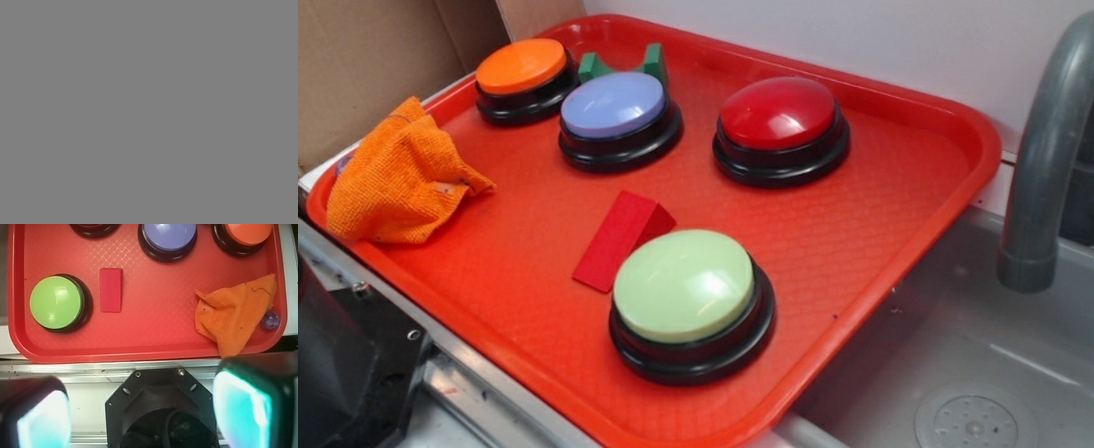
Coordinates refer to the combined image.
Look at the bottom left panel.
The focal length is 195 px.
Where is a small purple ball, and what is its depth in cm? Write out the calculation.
Pixel: (271, 320)
Opposite edges: (267, 330), (276, 312)
Span in pixels = √((276 - 267)² + (330 - 312)²) = 20 px
Physical span ≈ 2.9 cm
Depth = focal length × physical span / span in pixels = 195 × 2.9 / 20 = 28.3 cm
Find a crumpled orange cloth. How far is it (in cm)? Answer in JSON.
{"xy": [235, 314], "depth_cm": 24.2}
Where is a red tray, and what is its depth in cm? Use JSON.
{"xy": [142, 340], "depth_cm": 29.3}
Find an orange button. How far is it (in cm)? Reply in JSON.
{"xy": [247, 224], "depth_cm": 26.2}
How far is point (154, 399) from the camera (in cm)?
22.8
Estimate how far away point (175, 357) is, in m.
0.282
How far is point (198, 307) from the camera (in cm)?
27.8
